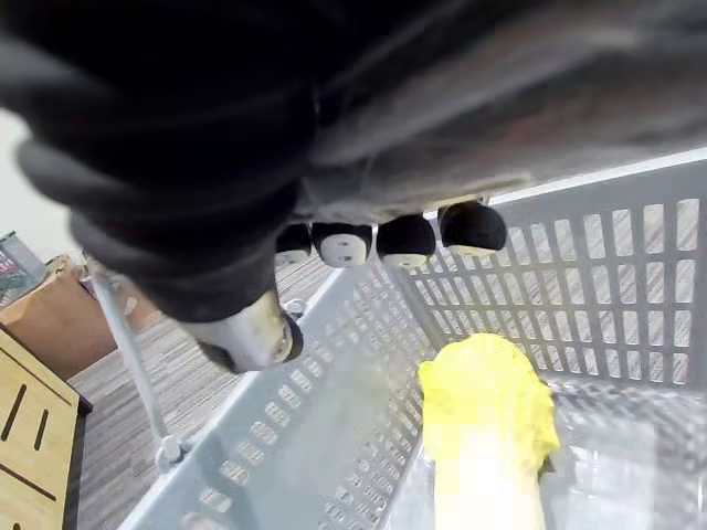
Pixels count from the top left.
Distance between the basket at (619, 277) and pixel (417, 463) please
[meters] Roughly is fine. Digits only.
0.22
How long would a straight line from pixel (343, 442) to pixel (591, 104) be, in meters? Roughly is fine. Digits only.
0.26
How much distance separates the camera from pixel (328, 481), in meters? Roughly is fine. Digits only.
0.24
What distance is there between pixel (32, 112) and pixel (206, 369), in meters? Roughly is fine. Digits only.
1.40
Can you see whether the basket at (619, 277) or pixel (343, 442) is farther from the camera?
pixel (343, 442)
